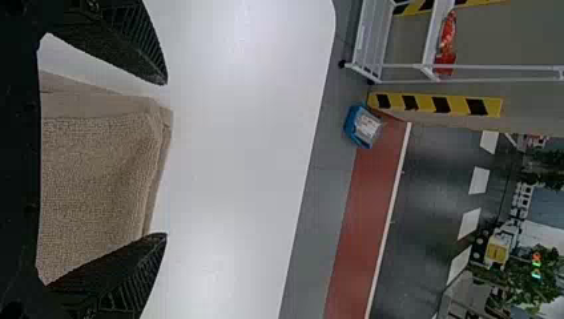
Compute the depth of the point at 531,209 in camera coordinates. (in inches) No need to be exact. I'd estimate 425 in.
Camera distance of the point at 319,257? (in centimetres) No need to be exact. Around 202 cm.
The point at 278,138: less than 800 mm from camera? yes
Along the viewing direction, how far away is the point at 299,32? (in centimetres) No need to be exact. 36 cm from the camera.
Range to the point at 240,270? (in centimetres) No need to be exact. It's roughly 36 cm from the lens.
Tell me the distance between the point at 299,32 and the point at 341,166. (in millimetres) Somewhere around 1718 mm.
